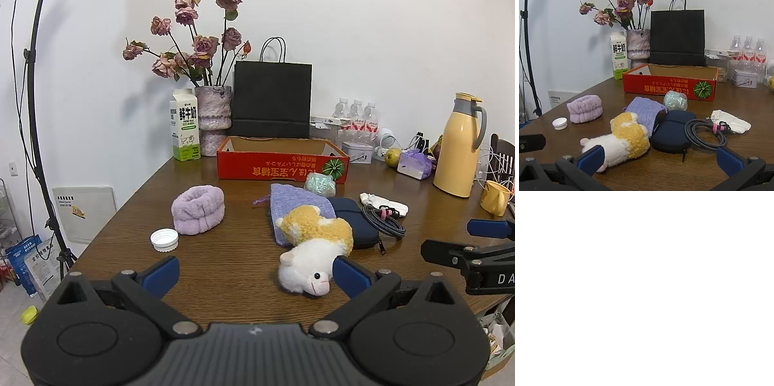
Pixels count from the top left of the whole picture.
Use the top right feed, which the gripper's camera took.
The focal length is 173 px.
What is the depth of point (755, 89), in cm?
65.9
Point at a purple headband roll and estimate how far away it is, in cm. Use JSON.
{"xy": [584, 111], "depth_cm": 40.6}
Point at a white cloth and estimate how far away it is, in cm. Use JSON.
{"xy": [730, 121], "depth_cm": 38.7}
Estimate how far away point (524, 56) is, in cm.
115.1
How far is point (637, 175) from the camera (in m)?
0.26
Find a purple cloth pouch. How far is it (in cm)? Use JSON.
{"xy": [644, 110], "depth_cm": 37.6}
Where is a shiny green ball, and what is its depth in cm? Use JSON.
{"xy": [675, 101], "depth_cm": 42.4}
